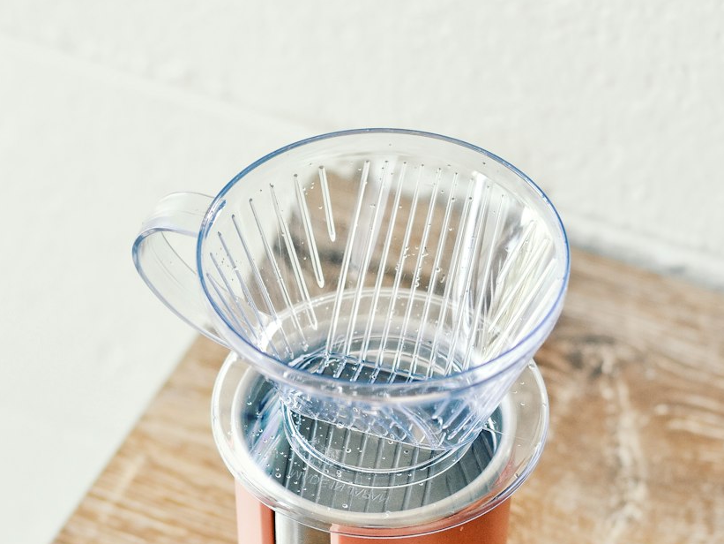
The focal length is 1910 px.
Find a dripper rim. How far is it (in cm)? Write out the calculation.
Position in the image: (411, 386)
Edge pixels: (199, 283), (563, 299)
Apparent span = √((563 - 199)² + (299 - 283)²) = 364 px
Real span ≈ 10.8 cm
Depth = focal length · real span / apparent span = 1910 · 10.8 / 364 = 56.7 cm
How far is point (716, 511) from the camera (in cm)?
78.0
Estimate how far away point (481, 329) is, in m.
0.665
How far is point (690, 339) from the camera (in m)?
0.857
